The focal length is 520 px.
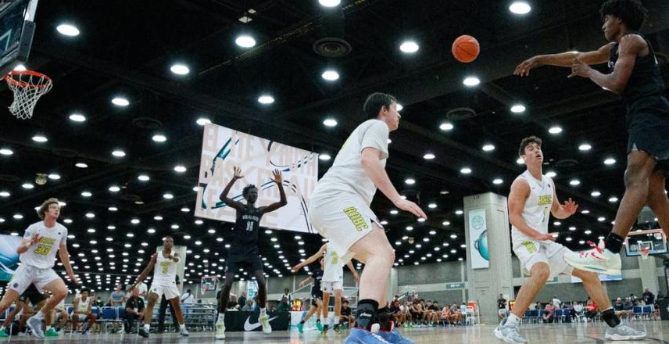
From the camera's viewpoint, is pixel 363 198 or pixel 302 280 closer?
pixel 363 198

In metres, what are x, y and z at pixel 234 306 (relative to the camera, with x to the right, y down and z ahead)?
(-3.84, 5.17, 20.14)

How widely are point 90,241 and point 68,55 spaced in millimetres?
29242

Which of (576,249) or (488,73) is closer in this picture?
(488,73)

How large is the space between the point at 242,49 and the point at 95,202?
53.7 feet

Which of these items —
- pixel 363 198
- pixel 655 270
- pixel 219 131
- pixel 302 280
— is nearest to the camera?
pixel 363 198

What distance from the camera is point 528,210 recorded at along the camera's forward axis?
4665 millimetres

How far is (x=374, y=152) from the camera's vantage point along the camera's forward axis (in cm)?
322

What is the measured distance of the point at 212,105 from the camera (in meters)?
12.5

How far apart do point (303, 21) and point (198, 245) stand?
1234 inches

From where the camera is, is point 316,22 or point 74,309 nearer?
point 316,22

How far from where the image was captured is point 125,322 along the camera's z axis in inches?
608

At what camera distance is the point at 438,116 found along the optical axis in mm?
14386

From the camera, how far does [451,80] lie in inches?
438

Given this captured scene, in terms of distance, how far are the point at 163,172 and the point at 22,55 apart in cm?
1328

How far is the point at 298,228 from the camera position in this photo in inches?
453

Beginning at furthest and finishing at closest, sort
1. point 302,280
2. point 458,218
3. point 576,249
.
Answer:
point 302,280 > point 576,249 > point 458,218

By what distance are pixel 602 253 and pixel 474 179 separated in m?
16.8

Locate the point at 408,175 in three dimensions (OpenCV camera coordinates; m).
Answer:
(2.71, 0.13, 19.15)

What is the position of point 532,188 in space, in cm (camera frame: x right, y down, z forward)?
(179, 15, 470)

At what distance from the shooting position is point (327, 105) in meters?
13.0

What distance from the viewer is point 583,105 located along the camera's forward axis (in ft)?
43.1

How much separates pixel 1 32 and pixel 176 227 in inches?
948
